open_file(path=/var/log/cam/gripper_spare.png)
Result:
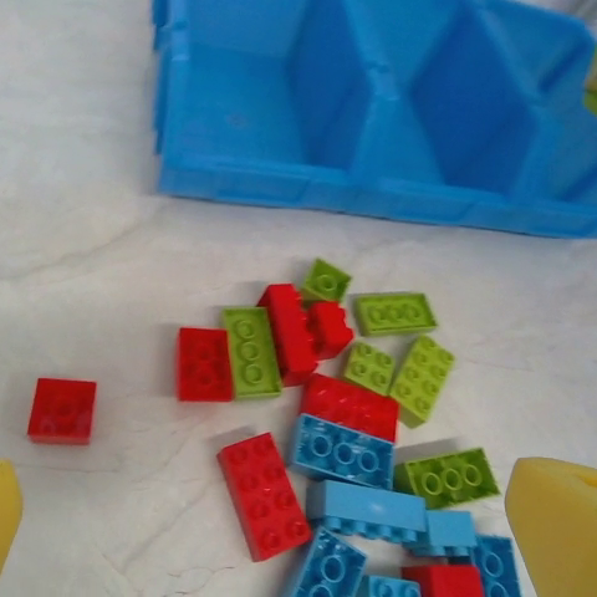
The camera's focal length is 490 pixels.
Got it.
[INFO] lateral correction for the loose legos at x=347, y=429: right: 5.5 centimeters
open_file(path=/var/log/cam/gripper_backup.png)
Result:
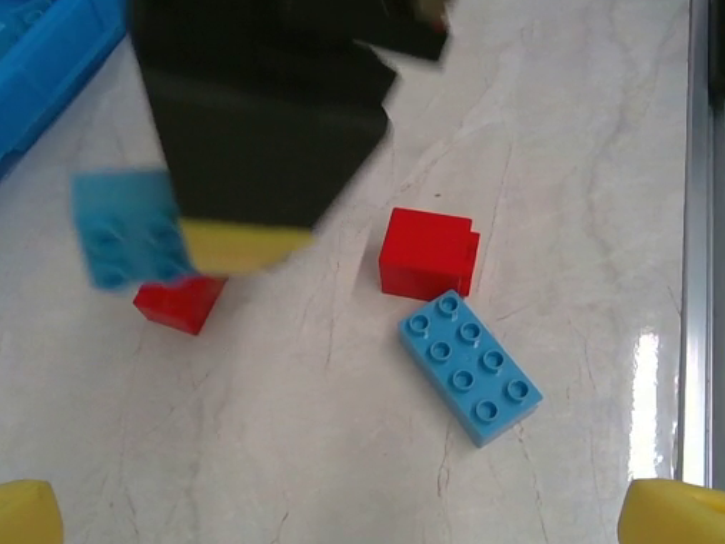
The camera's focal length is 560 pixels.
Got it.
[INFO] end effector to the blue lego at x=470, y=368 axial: 13.7 centimeters
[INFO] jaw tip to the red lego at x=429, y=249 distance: 18.1 centimeters
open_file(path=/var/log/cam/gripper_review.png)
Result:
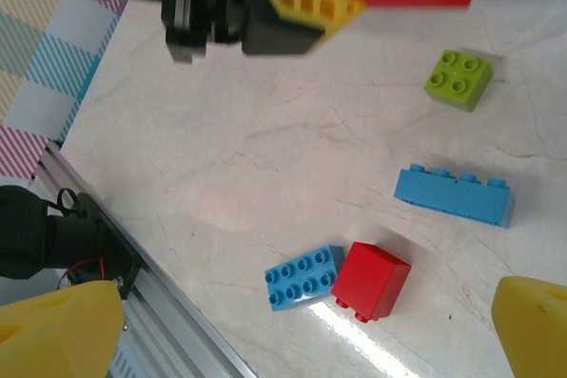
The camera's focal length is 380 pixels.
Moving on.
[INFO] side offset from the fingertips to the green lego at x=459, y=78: right: 10.4 centimeters
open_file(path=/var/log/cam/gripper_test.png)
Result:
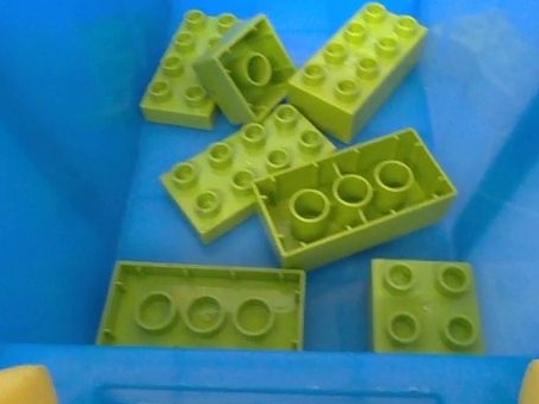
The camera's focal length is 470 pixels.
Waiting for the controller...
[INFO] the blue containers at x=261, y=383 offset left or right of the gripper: left: 0.5 centimeters
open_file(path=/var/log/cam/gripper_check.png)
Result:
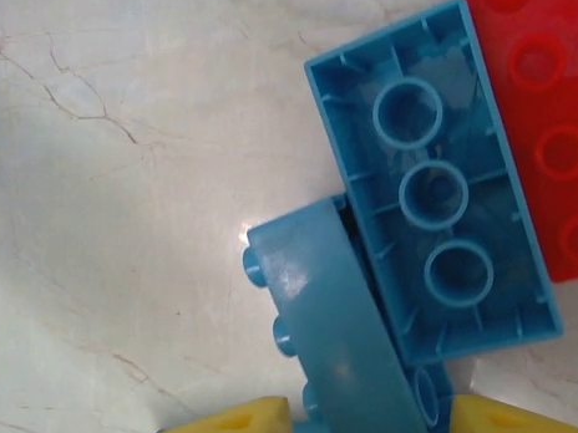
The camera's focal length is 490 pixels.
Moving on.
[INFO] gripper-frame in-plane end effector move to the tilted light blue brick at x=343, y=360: left: 0.5 centimeters, up: 1.0 centimeters
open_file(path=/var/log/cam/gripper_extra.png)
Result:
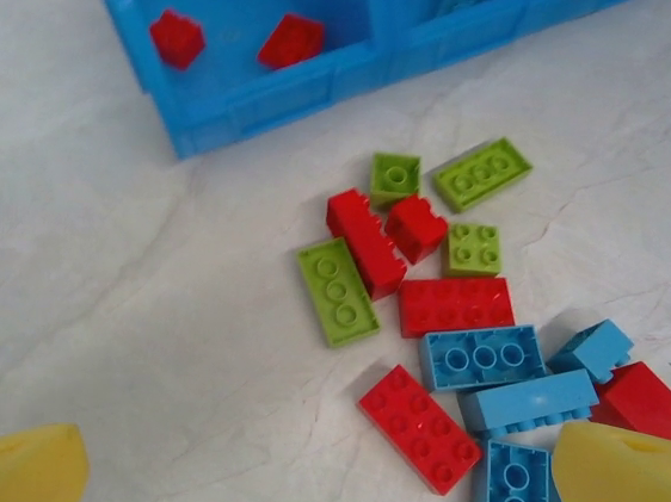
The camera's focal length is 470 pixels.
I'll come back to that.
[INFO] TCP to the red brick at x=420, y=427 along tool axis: 11.8 centimeters
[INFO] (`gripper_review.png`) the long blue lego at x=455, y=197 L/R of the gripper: right
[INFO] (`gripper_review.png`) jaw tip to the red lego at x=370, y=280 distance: 15.4 centimeters
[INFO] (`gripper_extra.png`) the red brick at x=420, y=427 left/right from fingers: right: 5.5 centimeters
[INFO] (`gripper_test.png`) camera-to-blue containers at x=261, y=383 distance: 9.9 centimeters
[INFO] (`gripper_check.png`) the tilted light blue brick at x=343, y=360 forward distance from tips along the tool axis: 0.5 centimeters
